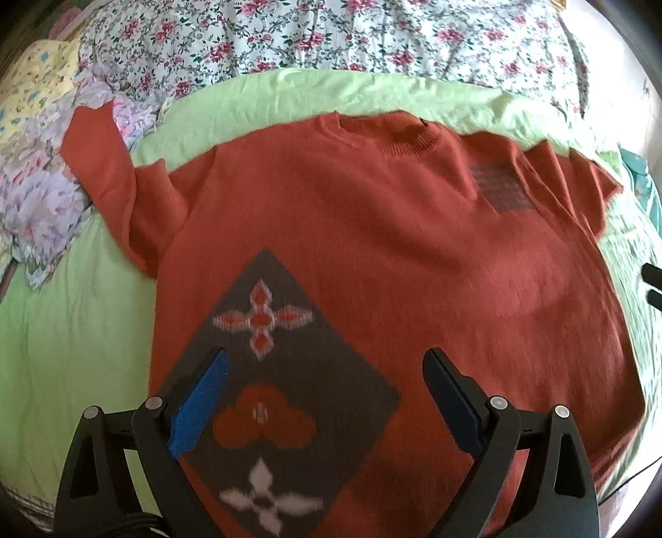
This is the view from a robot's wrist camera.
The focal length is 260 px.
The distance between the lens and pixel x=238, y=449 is 13.4 cm.
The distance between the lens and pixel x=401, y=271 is 19.9 cm.
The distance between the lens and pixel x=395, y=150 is 28.4 cm.
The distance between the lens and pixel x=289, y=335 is 17.7 cm.
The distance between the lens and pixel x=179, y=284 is 19.5 cm.
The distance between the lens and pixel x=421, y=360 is 16.1 cm.
